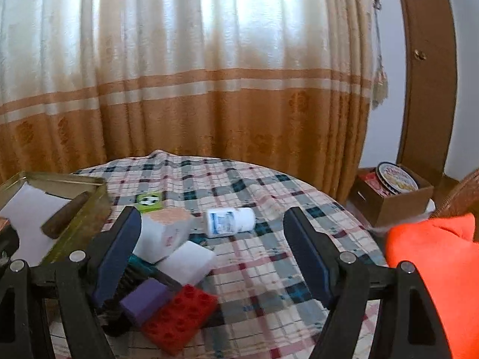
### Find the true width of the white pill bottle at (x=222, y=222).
roughly 0.032 m

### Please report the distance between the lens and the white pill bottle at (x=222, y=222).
Somewhere near 0.250 m.

